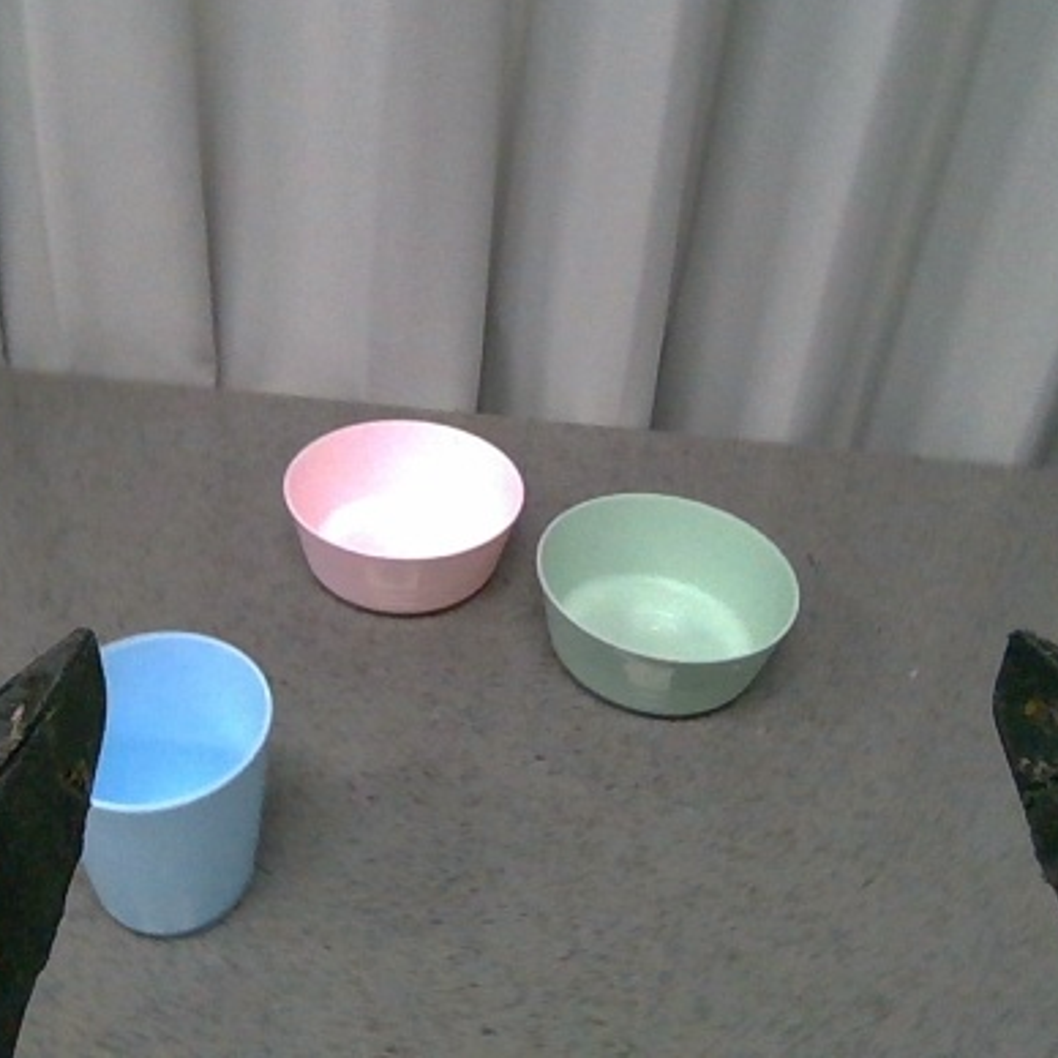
The width across the pink bowl works out to 4.5 inches.
Comparing the pink bowl with the cup at pixel (175, 811), the object at greater depth is the pink bowl.
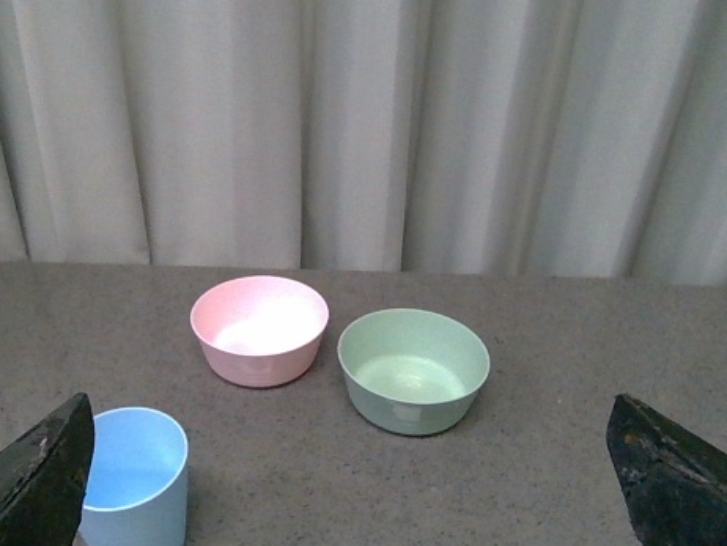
Comparing the cup at pixel (137, 482) with the pink bowl, the object at greater depth is the pink bowl.
